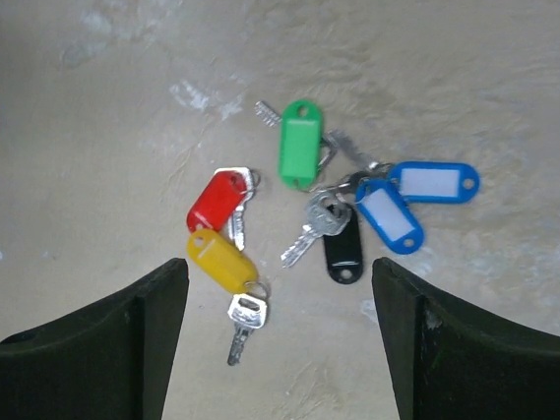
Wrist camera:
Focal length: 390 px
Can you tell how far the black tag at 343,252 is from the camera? 22.4 centimetres
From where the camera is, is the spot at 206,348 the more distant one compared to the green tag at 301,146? Yep
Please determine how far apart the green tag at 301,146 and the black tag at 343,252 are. 6.6 centimetres
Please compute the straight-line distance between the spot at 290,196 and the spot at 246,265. 5.0 centimetres
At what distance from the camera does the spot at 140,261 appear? 25.3 centimetres
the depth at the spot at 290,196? 22.8 centimetres
